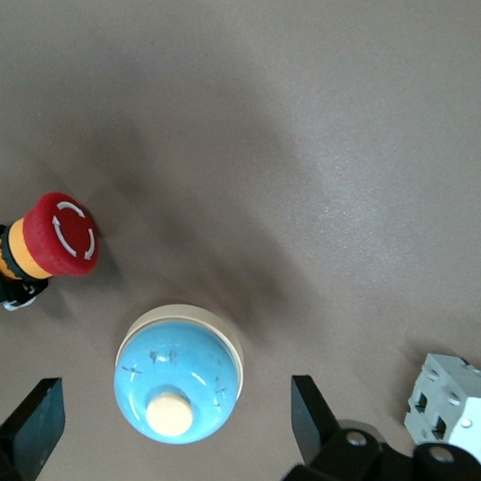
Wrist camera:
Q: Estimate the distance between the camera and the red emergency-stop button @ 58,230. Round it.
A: 6 in
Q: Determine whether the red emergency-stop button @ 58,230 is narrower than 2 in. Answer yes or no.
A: yes
